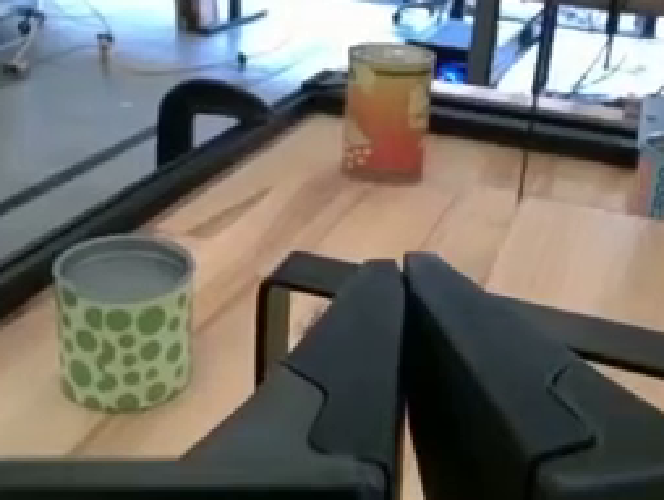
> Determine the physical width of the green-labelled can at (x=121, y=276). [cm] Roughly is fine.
6
